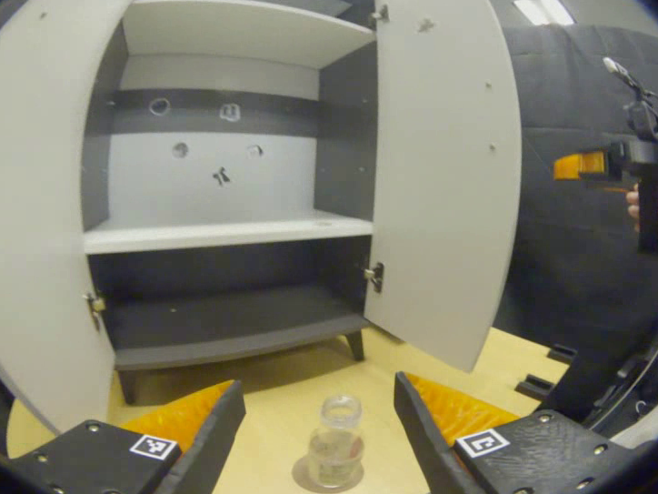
How much further from the lens than the surface at (x=481, y=306) is the surface at (x=265, y=359)? 26.6 cm
Depth reading at the surface at (x=161, y=385)? 46.4 cm
camera to the surface at (x=413, y=300) longer than camera to the surface at (x=199, y=156)? Write 1 for yes and 0 for no. 0
Checking: how far is the surface at (x=214, y=49) from my camera right now? 48.3 cm
Give me the depth of the surface at (x=404, y=99). 41.5 cm
Measure the surface at (x=413, y=300) to the surface at (x=199, y=156), straight line. 55.0 cm
